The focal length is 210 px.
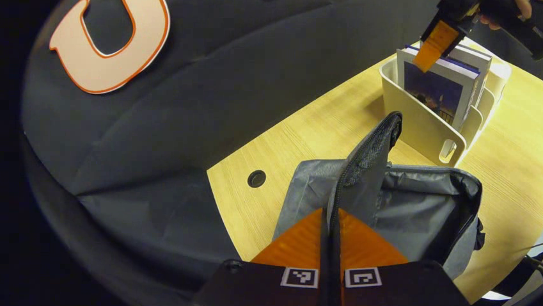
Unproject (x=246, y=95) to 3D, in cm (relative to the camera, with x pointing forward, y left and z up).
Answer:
(48.7, 6.6, 15.7)

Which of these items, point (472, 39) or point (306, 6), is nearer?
point (306, 6)

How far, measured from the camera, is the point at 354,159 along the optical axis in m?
0.141

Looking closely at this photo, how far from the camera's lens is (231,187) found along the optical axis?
55.9 cm

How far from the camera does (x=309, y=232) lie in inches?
4.42

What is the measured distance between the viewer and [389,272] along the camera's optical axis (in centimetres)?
6.1

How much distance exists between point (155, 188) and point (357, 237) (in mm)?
638

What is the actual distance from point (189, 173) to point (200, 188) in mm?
78

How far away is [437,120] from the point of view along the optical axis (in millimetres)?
260

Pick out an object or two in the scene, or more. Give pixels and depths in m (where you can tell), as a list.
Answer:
- white bookshelf [416, 126]: 0.335 m
- table [524, 152]
- blue-covered book [437, 90]: 0.248 m
- stand [474, 84]: 0.171 m
- grey schoolbag [422, 208]: 0.297 m

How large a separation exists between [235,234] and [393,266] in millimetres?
462

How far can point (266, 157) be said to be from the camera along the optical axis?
22.25 inches

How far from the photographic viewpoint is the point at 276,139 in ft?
1.929

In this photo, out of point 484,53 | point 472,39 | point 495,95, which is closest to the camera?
point 484,53

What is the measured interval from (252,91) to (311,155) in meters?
0.233

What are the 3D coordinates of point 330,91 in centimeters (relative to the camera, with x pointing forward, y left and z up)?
(61.0, -18.5, 22.3)

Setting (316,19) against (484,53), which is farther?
(316,19)

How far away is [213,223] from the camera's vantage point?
24.21 inches
